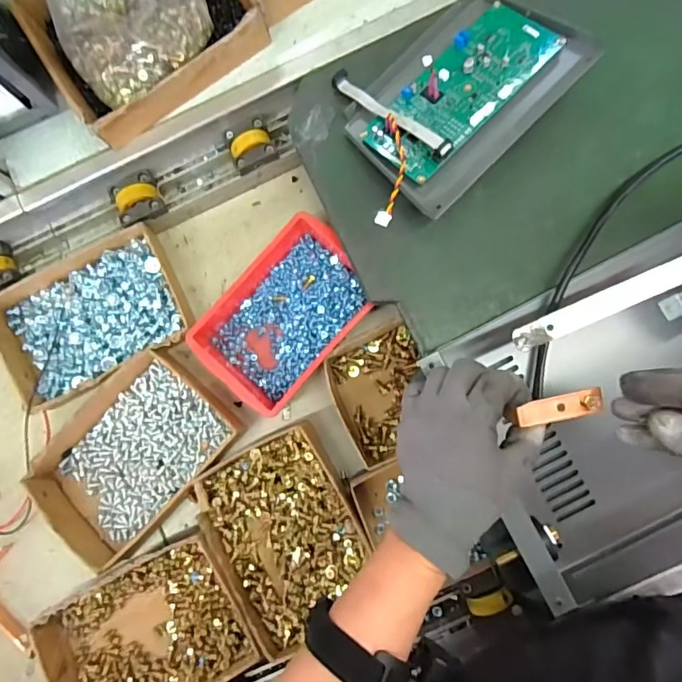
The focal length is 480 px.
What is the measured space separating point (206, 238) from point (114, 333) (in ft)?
0.525

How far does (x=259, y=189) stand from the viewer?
59.8 centimetres

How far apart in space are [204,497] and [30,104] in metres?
0.469

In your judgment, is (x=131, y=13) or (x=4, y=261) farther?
(x=4, y=261)

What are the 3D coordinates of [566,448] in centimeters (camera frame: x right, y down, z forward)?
(21.2, 10.1, 45.0)

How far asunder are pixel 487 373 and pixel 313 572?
0.316 metres

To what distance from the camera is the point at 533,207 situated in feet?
1.562

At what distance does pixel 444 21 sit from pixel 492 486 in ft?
1.520

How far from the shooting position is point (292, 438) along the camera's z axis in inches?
20.40

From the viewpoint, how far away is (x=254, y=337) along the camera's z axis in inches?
22.61

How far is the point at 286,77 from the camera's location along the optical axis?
537mm

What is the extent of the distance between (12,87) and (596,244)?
596 mm

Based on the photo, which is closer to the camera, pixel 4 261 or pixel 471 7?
pixel 471 7

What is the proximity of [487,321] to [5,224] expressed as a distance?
1.803ft

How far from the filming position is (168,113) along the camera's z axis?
524 mm

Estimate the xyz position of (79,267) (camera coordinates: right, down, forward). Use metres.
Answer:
(-0.316, -0.088, 0.577)

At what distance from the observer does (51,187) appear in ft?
1.766

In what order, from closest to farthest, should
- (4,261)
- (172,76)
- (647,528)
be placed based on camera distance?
1. (647,528)
2. (172,76)
3. (4,261)

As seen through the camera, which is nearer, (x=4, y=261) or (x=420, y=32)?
(x=420, y=32)

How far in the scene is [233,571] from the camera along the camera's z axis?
0.520 metres

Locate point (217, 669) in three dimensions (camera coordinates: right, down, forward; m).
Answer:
(-0.132, 0.350, 0.510)

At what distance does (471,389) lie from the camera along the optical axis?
32.6cm

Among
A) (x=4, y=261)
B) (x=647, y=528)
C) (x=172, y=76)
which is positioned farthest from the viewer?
(x=4, y=261)
